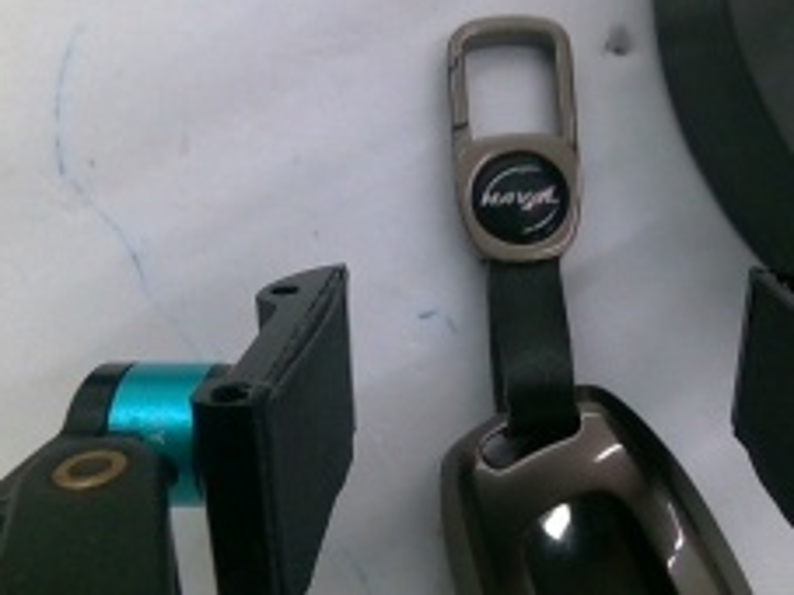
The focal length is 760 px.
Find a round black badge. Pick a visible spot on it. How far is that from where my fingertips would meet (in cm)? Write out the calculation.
Where the fingertips would meet: pixel (537, 337), depth ≈ 11.4 cm
Round black badge: pixel (519, 190), depth ≈ 12.4 cm
Ahead = object depth − fingertip depth = 12.4 − 11.4 = 1.0 cm
Right of the fingertips ≈ -0.2 cm
Down from the fingertips ≈ -2.3 cm
Total distance = √(ahead² + right² + down²) = √(1.0² + (-0.2)² + (-2.3)²) = 2.5 cm
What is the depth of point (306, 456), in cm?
8.0
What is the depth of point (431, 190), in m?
0.130
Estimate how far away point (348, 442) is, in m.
0.097
